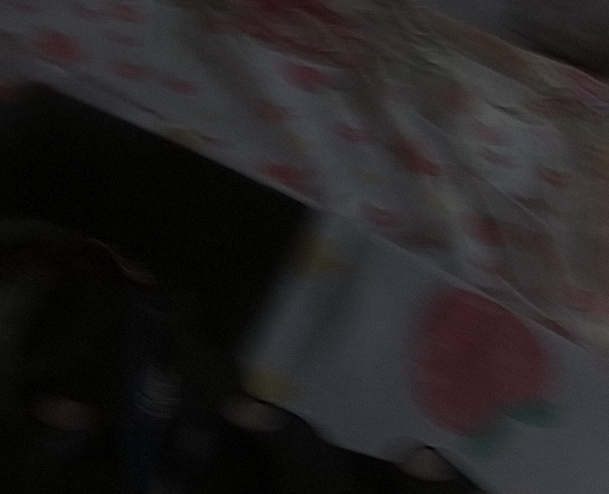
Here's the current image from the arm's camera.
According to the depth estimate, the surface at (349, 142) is 0.735 m from the camera.
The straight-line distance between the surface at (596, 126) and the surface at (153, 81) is 0.847 m.
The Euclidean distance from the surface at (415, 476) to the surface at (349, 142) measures 0.685 m.
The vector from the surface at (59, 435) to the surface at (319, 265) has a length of 0.182 m.
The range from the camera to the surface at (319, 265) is 0.248 m.
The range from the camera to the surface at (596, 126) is 0.969 m.
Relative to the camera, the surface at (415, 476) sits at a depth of 0.073 m.
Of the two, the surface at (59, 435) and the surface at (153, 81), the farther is the surface at (153, 81).
